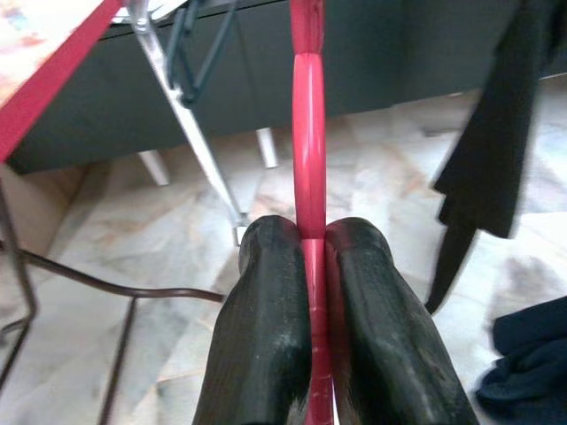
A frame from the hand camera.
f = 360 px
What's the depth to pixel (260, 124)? Pixel (260, 124) lies at roughly 1025 mm from the camera.
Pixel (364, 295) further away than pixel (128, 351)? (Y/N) N
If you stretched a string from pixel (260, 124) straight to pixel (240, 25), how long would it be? The Euclidean distance from pixel (260, 124) to pixel (240, 25) measures 268 mm.
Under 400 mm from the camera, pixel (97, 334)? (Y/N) N
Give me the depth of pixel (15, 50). Pixel (15, 50) has a depth from the camera of 300 mm.
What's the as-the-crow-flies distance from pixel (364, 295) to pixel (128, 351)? As the crow flies, pixel (364, 295) to pixel (128, 351) is 972 mm.
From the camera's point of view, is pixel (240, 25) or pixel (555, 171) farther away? Comparing pixel (555, 171) with pixel (240, 25), the object at greater depth is pixel (555, 171).
